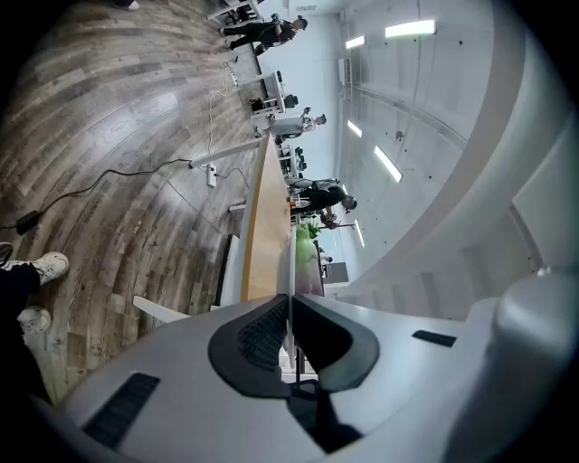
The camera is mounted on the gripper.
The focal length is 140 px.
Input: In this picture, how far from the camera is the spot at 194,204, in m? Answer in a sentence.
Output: The distance between the camera and the spot at 194,204 comes out to 0.99 m.
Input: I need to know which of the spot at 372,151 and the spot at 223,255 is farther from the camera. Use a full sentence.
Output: Of the pair the spot at 372,151 and the spot at 223,255, the one farther out is the spot at 372,151.
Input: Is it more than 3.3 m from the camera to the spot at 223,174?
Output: no
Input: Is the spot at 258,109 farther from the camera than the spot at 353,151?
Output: no
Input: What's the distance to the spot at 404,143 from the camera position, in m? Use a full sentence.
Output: In this image, the depth of the spot at 404,143 is roughly 2.41 m.
